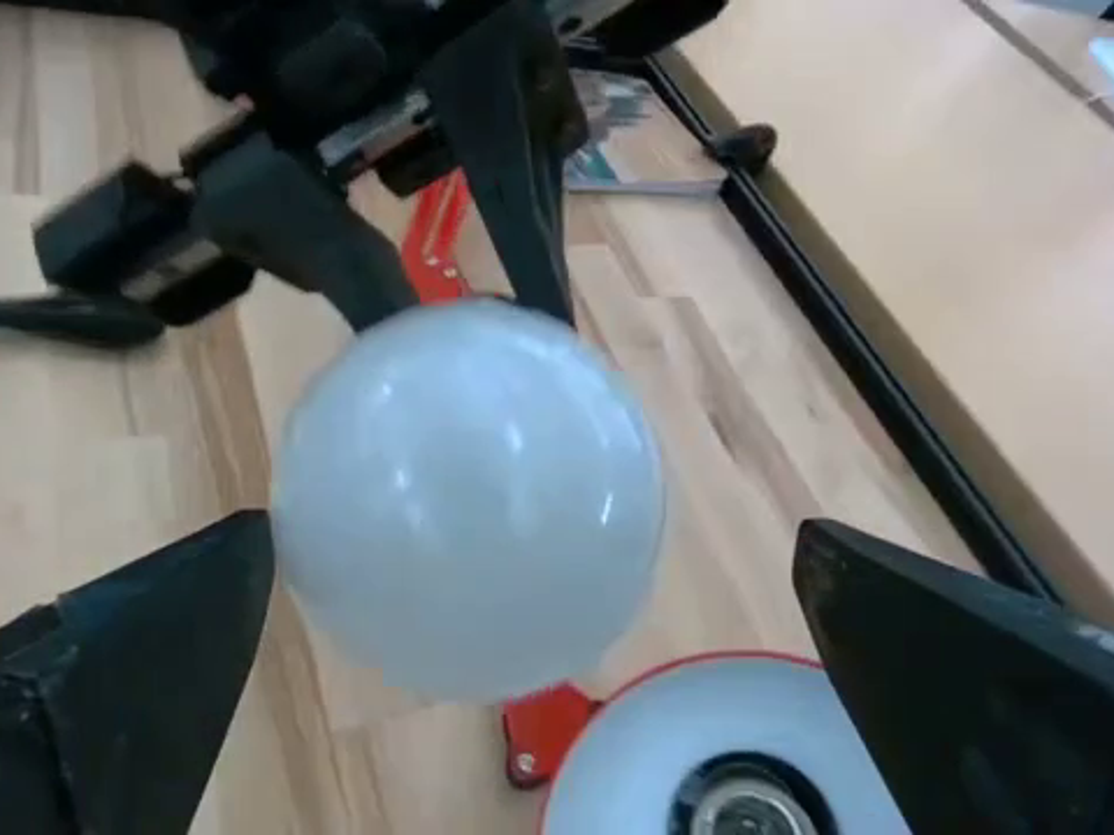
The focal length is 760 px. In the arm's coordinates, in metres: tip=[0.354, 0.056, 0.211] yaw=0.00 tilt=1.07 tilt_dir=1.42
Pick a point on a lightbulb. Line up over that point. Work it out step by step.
Lightbulb: at (469, 488)
Going straight down, the gripper lands at: (524, 585)
Error right in the image ≈ -0.011 m
Error up in the image ≈ 0.011 m
Image right, in the arm's axes = (cos(yaw), sin(yaw)) = (cos(0.00), sin(0.00)) = (1.000, 0.000)
Image up, in the arm's axes = (-sin(yaw), cos(yaw)) = (0.000, 1.000)
Move = error right · image right + error up · image up = -0.011 · (1.000, 0.000) + 0.011 · (0.000, 1.000) = (-0.011, 0.011) m
New position = tip + move = (0.354, 0.056) + (-0.011, 0.011) = (0.343, 0.067) m
Length of the move = √((-0.011)² + 0.011²) = 0.016 m
Lined up before moving (within 0.02 m)? 0.016 < 0.02, so yes
